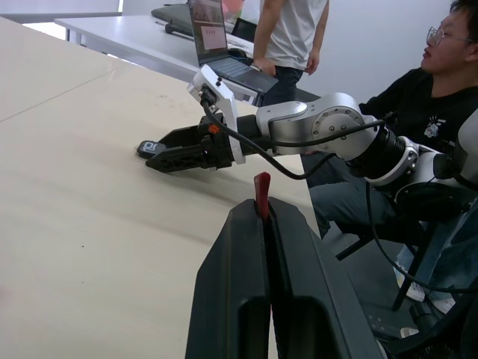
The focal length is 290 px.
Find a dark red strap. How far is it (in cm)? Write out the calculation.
Location: (261, 196)
Endpoints: (262, 173), (262, 219)
Size in the image = 219 − 173 = 46 px
Actual size ≈ 1.3 cm
Depth = focal length × actual size / size in the image = 290 × 1.3 / 46 = 8.2 cm
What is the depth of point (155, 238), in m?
0.260
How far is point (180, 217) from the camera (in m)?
0.293
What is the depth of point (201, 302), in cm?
6.1
